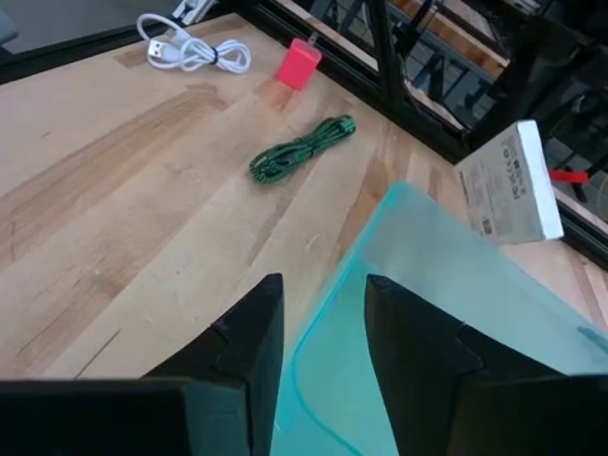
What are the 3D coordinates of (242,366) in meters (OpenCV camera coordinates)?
(-0.009, 0.021, 0.061)

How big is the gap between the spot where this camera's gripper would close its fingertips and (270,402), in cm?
3.8

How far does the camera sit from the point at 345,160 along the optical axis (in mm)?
396

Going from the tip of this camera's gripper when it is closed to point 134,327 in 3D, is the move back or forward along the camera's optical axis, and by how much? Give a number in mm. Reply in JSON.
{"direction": "forward", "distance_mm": 81}

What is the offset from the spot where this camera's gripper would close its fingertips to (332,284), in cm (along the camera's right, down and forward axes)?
(1.0, 1.8, 15.4)

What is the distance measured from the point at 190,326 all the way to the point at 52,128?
14.9 cm

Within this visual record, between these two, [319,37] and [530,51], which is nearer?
[530,51]

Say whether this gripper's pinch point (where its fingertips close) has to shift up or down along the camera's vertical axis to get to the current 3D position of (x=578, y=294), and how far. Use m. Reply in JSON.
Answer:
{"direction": "down", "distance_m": 0.055}

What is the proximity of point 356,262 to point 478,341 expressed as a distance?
226 millimetres

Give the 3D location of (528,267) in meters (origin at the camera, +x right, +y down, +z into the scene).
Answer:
(0.237, 0.042, 0.440)

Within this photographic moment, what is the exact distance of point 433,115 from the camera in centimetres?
55.7

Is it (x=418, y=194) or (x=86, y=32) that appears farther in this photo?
(x=86, y=32)

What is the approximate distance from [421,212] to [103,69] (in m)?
0.254

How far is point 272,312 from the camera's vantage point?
8.2cm

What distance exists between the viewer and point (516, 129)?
29.7cm

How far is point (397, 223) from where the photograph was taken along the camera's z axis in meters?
0.287

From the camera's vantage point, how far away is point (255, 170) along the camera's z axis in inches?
11.94

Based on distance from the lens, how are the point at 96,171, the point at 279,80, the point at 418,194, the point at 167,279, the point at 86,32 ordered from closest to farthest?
the point at 167,279 → the point at 96,171 → the point at 418,194 → the point at 86,32 → the point at 279,80

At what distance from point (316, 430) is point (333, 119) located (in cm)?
29.3

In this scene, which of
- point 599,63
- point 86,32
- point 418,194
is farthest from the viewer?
point 86,32

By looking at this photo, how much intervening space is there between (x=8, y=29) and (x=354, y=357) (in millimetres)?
330

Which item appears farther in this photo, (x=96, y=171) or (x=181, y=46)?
(x=181, y=46)

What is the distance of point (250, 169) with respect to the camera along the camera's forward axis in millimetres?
307

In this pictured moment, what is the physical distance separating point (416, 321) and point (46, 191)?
0.686 feet

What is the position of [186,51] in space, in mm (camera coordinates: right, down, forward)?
(-100, -150, 346)

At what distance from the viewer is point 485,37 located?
1.355 meters

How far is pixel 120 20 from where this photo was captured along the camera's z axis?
0.363m
